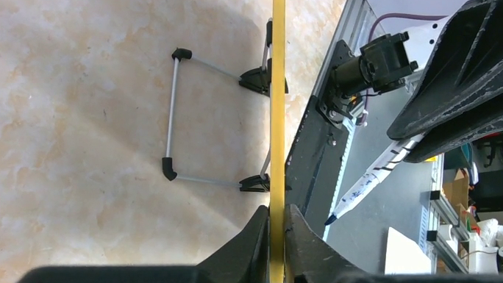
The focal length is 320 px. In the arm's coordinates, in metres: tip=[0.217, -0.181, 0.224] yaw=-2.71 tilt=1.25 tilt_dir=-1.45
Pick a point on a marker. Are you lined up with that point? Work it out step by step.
Marker: pixel (400, 148)
Spot straight below the gripper: (124, 234)
Offset right in the image ≈ 0.052 m
Offset up in the image ≈ 0.033 m
Image right, in the arm's axes = (cos(yaw), sin(yaw)) = (cos(-2.71), sin(-2.71)) = (-0.908, -0.418)
Image up, in the arm's axes = (-sin(yaw), cos(yaw)) = (0.418, -0.908)
Move = offset right × image right + offset up × image up = 0.052 × (-0.908, -0.418) + 0.033 × (0.418, -0.908) = (-0.033, -0.052) m
Target = tip + move = (0.217, -0.181) + (-0.033, -0.052) = (0.184, -0.233) m
Length of the move = √((-0.033)² + (-0.052)²) = 0.062 m
Lined up (within 0.02 m)? 0.062 ≥ 0.02, so no
